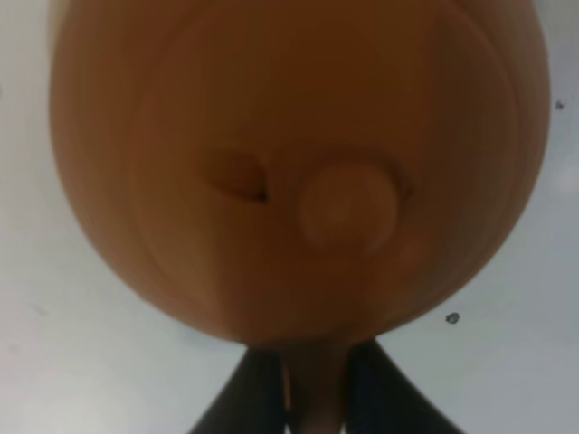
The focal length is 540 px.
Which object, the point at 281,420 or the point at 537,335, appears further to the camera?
the point at 537,335

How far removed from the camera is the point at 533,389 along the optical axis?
0.21 m

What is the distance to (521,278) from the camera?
18.3 centimetres

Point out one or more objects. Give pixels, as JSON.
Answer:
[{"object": "teapot", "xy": [298, 172]}]

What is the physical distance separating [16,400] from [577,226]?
0.19 metres

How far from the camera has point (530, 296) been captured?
0.19 metres

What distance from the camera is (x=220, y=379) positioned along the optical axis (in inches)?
7.29

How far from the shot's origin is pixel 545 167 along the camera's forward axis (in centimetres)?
16.3

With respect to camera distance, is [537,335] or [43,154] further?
[537,335]

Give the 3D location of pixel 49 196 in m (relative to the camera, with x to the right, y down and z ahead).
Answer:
(-0.064, -0.006, 0.147)

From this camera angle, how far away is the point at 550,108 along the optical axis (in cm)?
15.4

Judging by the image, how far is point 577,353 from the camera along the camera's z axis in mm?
202

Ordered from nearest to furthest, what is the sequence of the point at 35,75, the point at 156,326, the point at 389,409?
the point at 389,409 → the point at 35,75 → the point at 156,326

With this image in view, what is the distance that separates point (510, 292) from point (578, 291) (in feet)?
0.08

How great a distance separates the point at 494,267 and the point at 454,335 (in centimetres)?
2.9

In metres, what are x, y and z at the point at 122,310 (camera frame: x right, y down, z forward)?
(-0.050, 0.027, 0.167)

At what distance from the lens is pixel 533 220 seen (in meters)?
0.17

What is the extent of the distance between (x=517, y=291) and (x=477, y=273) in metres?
0.02
